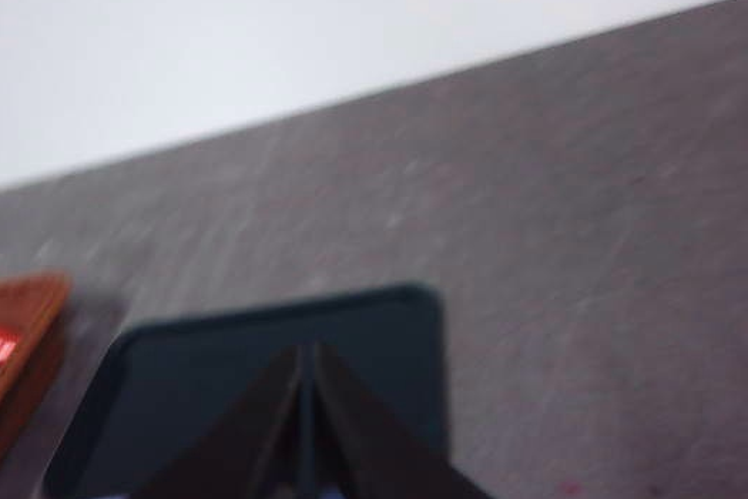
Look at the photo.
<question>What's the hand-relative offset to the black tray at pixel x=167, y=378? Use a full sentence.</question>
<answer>To touch the black tray at pixel x=167, y=378, the robot must shift its gripper 100mm to the left, 218mm down and 292mm forward.</answer>
